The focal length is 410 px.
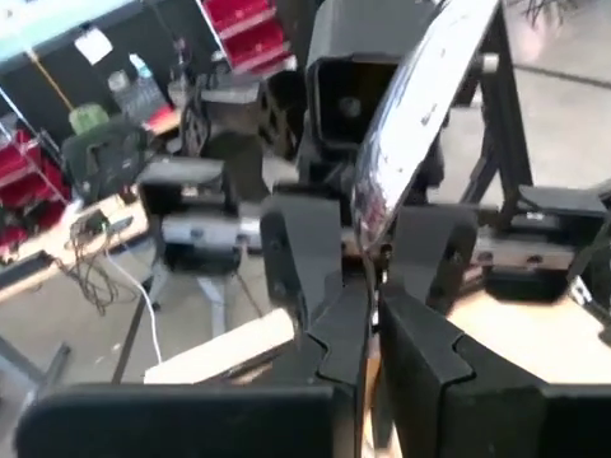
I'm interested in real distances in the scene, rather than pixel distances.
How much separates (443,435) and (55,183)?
5.32 meters

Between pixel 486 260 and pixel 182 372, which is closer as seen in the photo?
pixel 486 260

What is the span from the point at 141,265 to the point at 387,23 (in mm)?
3450

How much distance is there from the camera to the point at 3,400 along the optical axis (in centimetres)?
278.6

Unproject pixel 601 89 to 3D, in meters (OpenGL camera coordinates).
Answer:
(2.132, 1.006, -2.798)

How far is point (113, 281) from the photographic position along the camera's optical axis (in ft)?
10.39

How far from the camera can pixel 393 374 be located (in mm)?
88

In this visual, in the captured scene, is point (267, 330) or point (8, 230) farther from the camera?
point (8, 230)

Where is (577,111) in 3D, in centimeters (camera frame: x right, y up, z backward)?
(187.6, 81.4, -269.6)

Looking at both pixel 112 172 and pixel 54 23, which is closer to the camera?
pixel 112 172

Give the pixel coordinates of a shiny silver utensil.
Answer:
(416,115)

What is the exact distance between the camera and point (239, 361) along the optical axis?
0.77m

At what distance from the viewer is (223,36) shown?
423.6 centimetres

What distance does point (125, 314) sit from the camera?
3002 millimetres

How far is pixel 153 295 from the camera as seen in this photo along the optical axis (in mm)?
2956

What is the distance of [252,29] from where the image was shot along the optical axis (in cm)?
428.3

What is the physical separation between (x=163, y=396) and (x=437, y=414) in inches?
1.74

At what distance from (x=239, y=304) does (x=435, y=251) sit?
7.990 feet
